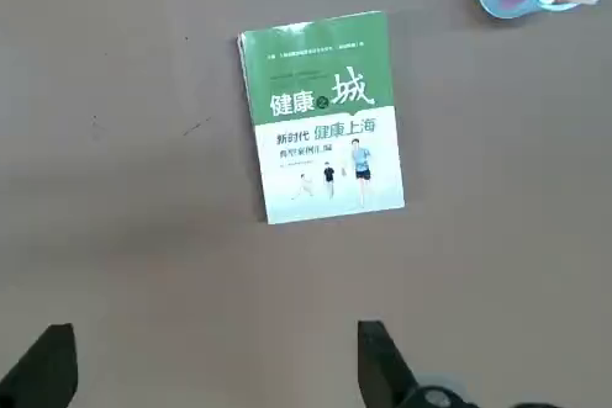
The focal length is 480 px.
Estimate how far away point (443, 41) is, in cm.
61.1
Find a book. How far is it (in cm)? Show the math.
Location: (317, 75)
Edges: (311, 22), (335, 215)
Size in pixels = sqrt((335 - 311)**2 + (215 - 22)**2) = 194 px
Real size ~ 23.9 cm
Depth = focal length * real size / size in pixels = 480 * 23.9 / 194 = 59.1 cm
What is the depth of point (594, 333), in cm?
67.4
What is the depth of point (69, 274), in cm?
65.2
